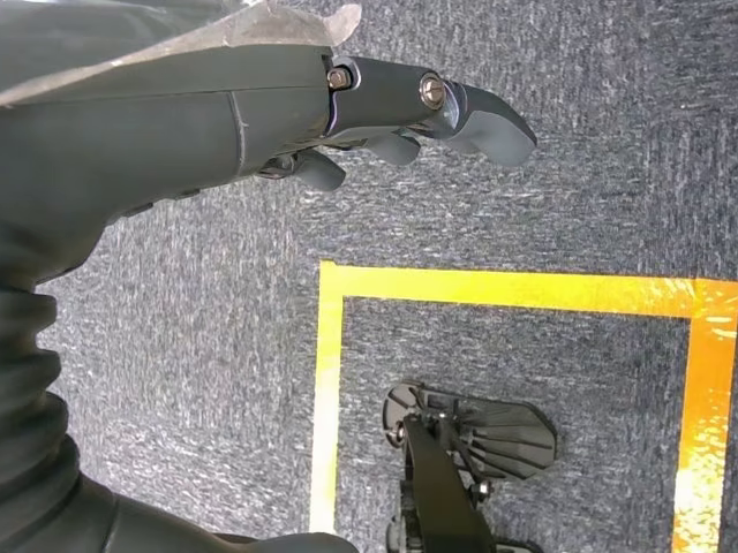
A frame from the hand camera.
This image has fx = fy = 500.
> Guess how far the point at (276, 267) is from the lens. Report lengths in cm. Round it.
Its depth is about 79 centimeters.
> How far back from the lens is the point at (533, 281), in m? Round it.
About 0.60 meters from the camera.
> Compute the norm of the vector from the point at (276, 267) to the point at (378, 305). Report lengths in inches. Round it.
Estimated: 7 inches.
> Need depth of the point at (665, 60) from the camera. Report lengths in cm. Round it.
Close to 53 centimeters.
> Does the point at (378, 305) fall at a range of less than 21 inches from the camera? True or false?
False
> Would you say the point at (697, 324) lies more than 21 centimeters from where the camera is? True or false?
True
